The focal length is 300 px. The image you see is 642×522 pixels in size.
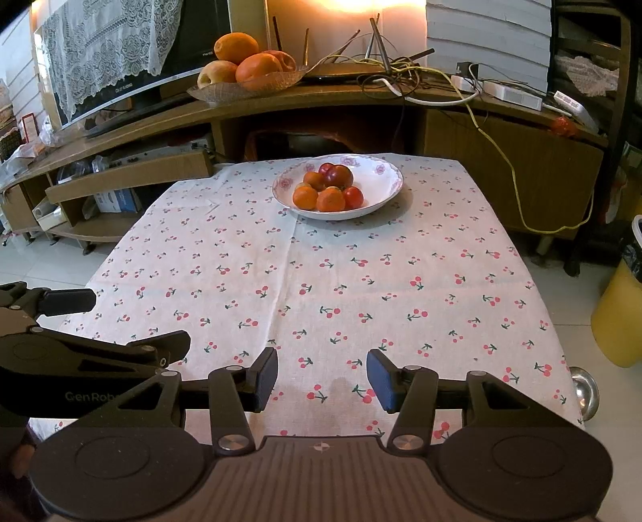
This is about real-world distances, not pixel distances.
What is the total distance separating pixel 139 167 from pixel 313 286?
20.89 inches

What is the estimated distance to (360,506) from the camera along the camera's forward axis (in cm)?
3.9

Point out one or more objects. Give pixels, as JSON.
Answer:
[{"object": "yellow bin", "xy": [620, 317]}]

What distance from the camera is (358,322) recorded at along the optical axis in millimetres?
264

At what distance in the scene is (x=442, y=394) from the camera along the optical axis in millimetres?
83

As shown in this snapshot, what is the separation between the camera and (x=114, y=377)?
0.094 metres

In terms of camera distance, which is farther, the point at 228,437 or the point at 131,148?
the point at 131,148

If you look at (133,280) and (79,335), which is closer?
(79,335)

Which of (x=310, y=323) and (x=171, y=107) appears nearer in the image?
(x=310, y=323)

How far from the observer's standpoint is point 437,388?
0.271 ft

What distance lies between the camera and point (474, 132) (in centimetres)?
45.1

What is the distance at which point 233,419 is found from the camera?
6.5 cm

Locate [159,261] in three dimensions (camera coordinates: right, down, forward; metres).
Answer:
(-0.220, -0.028, 0.357)

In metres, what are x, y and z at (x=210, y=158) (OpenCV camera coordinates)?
(-0.224, -0.243, 0.520)

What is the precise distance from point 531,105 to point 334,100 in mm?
455

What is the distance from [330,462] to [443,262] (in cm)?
28.9

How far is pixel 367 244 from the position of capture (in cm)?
34.0

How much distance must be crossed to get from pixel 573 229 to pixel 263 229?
0.672m
